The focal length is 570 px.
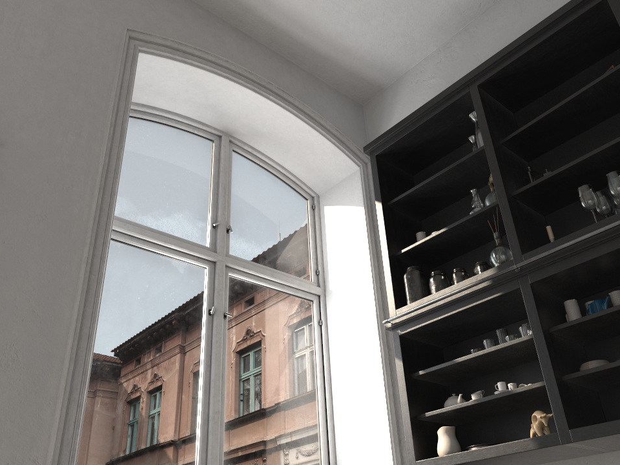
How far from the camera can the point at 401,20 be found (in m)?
4.02

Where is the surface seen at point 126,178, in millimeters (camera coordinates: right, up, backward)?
(-1112, 328, -3482)

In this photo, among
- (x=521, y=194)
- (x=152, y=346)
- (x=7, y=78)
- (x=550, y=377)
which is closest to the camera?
(x=550, y=377)

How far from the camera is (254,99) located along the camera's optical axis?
389cm

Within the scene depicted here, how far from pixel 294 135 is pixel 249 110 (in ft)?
1.28

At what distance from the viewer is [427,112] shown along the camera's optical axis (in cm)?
351

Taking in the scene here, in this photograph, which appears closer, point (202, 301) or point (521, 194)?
point (521, 194)

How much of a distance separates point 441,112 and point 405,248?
854 mm

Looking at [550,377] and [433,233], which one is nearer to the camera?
[550,377]

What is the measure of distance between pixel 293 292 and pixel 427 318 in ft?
4.01

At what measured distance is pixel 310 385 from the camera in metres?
3.76

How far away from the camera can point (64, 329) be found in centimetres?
233

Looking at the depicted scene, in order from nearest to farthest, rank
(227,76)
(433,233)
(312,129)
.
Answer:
(433,233)
(227,76)
(312,129)

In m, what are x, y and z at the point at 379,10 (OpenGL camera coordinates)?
(0.48, 1.53, -3.95)

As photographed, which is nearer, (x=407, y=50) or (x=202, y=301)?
(x=202, y=301)

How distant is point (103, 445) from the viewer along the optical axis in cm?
274

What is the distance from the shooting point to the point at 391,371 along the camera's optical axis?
3553 mm

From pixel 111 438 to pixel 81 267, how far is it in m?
0.90

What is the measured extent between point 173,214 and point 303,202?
1219mm

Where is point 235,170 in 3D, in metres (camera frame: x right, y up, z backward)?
(-0.54, 0.45, -4.15)

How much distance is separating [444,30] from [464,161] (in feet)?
4.46

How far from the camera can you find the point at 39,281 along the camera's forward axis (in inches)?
92.3

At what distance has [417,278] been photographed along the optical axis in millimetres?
3215
